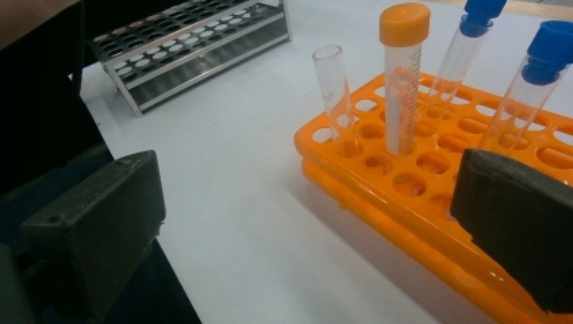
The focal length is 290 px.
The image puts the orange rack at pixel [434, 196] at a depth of 155 millimetres.
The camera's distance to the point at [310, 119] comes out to 299 millimetres.
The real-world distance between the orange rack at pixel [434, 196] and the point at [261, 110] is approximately 213 millimetres.
